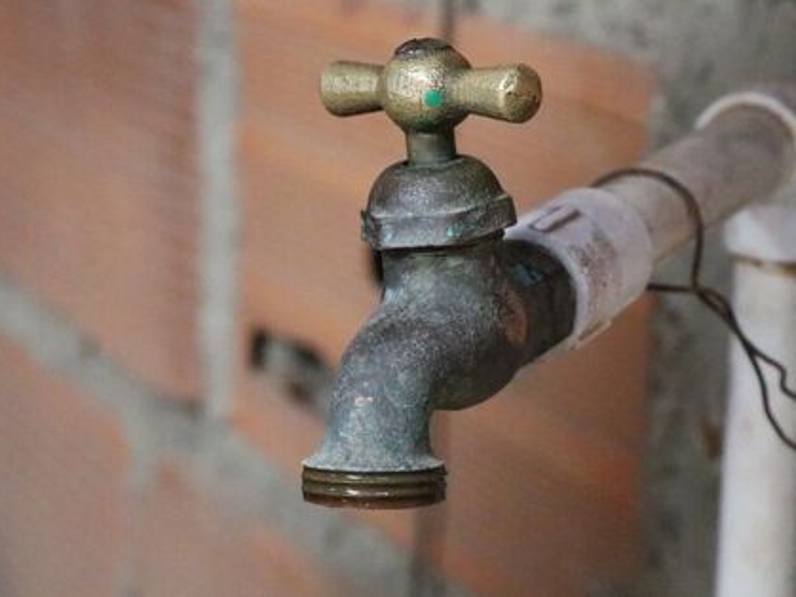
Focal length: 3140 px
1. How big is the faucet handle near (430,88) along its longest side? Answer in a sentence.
It measures roughly 5.1 cm.
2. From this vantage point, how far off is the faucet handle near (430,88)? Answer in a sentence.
I'd estimate 72.5 cm.
